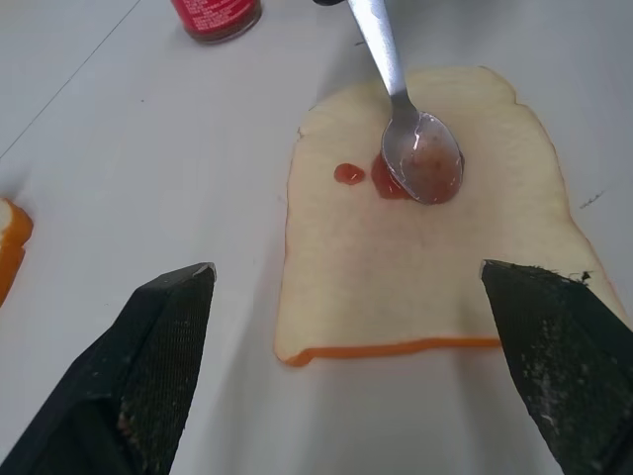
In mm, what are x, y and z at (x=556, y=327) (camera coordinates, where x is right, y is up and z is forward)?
(44, -16, 71)

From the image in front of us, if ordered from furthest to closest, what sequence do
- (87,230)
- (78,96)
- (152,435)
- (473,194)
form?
(78,96) → (87,230) → (473,194) → (152,435)

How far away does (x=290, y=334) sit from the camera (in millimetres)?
140

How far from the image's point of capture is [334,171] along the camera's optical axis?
0.169 meters

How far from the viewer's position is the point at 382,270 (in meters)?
0.141

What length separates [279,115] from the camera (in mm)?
215

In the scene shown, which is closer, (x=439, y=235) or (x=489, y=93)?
(x=439, y=235)

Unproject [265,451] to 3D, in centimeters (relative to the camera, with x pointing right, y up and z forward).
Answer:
(-1.7, -7.0, 12.9)

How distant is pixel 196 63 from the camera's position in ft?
0.867

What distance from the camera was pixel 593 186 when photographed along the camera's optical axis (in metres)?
0.146

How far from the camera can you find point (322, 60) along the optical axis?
229mm

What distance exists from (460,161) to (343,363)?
0.288 ft

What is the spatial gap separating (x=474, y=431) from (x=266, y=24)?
26.9cm

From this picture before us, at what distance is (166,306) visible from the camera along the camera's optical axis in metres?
0.073

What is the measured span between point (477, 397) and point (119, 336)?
0.105 meters

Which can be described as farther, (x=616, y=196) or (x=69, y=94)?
(x=69, y=94)

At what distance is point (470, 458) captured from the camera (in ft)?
0.370

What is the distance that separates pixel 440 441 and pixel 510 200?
86mm

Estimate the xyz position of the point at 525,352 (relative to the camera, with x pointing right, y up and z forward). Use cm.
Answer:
(4.4, -2.3, 8.1)

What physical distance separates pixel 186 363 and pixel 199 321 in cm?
1.1

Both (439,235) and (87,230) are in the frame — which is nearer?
(439,235)

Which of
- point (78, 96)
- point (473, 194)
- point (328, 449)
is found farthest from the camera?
point (78, 96)
